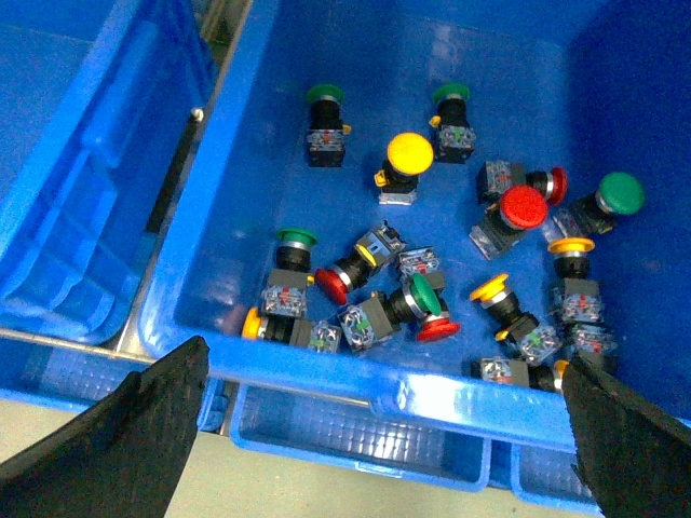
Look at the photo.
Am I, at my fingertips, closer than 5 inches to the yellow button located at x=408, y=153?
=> no
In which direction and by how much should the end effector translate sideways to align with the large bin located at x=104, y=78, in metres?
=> Something like 0.156 metres left.
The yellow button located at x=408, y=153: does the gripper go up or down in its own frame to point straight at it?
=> It's down.
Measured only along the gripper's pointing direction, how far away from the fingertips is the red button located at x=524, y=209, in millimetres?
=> 241 millimetres from the fingertips.
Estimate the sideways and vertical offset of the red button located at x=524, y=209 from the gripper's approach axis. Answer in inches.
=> Shift 5.3 inches right and 2.5 inches down.
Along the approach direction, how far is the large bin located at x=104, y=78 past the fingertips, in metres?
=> About 0.206 metres along the axis.
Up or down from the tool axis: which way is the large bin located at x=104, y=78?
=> Move the gripper up.
